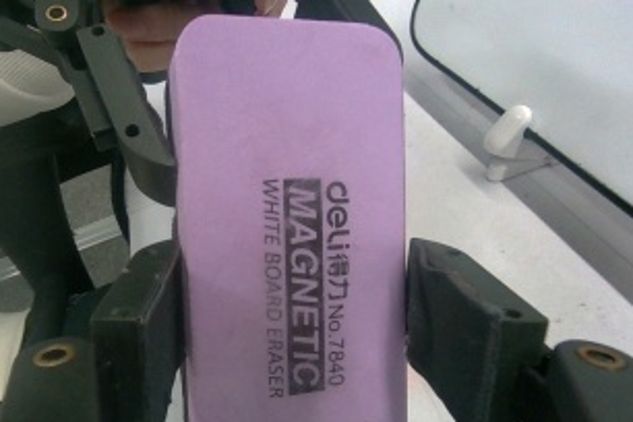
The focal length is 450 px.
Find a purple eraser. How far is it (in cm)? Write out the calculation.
Position in the image: (288, 85)
Endpoints: (185, 258), (404, 255)
Span in pixels = sqrt((404 - 185)**2 + (258 - 255)**2) = 219 px
Physical span ~ 4.3 cm
Distance from the camera = focal length * physical span / span in pixels = 450 * 4.3 / 219 = 8.8 cm
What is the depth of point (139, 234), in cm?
26.3
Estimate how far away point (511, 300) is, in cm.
7.1
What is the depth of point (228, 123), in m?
0.08
